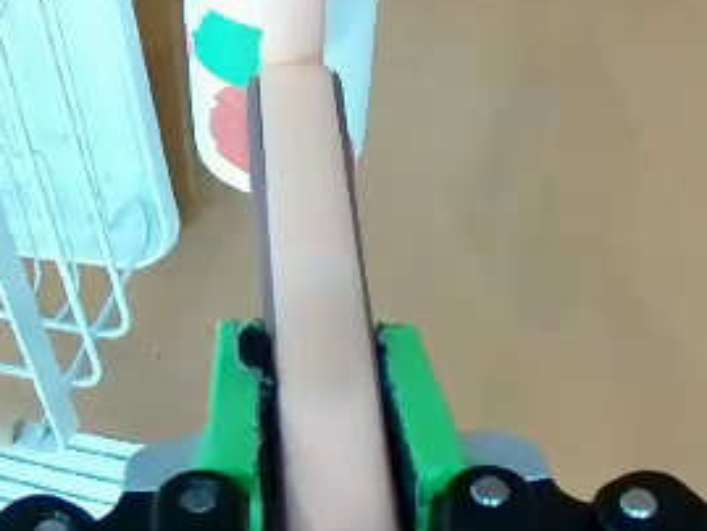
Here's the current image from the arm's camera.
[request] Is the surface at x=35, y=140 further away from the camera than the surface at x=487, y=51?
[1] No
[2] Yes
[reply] 2
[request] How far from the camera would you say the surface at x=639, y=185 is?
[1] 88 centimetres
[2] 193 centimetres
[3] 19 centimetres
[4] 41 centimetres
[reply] 4
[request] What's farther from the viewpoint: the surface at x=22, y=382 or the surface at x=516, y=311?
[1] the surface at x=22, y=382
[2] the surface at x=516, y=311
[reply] 1
